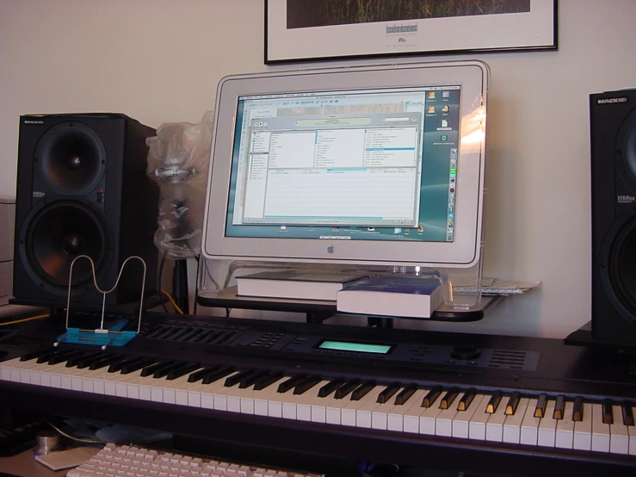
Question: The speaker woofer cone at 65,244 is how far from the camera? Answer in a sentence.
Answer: I'd estimate 6.8 feet.

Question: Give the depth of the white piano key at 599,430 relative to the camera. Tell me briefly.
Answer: 4.7 feet.

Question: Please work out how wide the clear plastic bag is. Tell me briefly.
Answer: About 0.4 feet.

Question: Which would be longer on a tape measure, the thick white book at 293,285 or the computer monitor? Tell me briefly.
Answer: the computer monitor

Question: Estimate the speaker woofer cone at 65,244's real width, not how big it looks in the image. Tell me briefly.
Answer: Approximately 0.6 feet.

